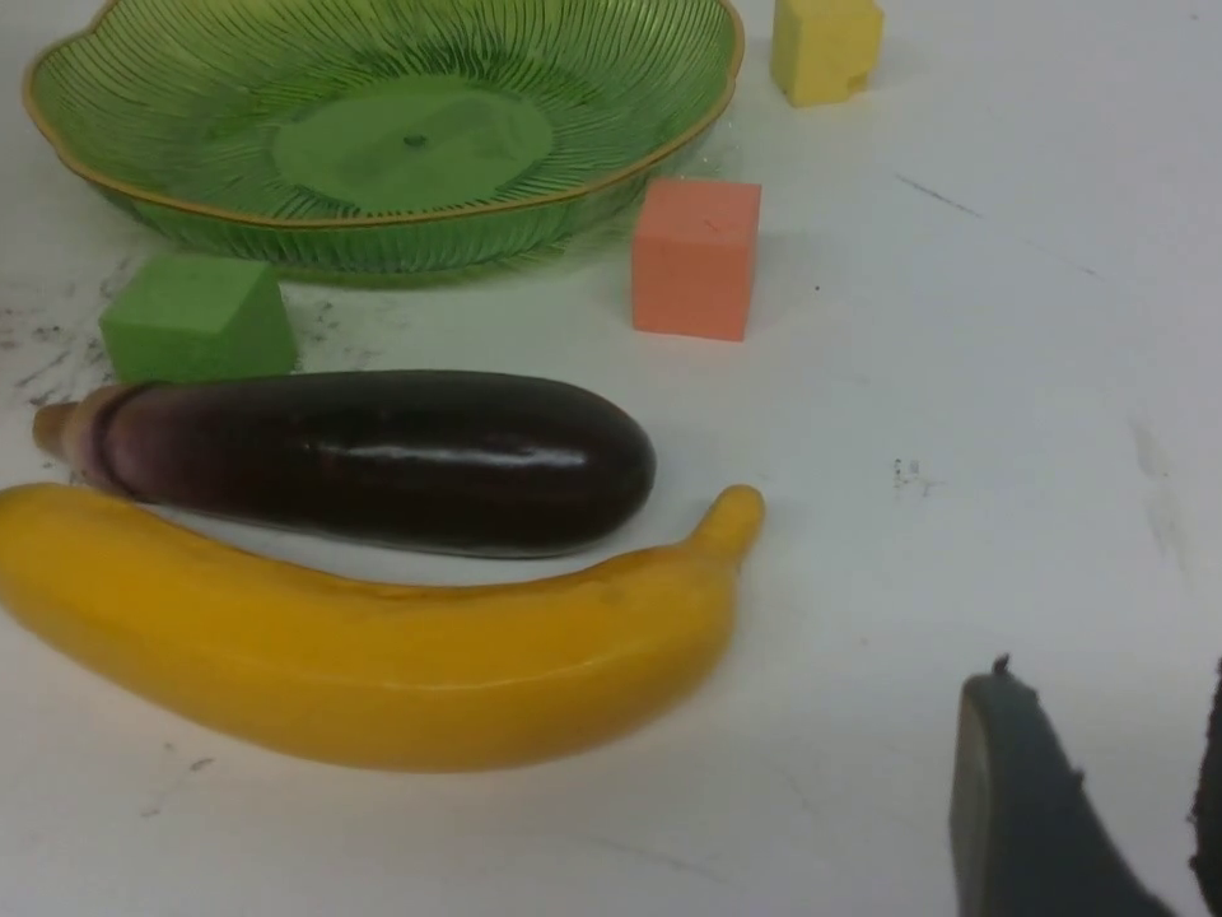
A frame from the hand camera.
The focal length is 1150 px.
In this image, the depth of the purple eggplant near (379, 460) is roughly 270 mm.
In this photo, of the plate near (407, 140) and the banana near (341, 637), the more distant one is the plate.
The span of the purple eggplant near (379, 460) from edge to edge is 41 mm.
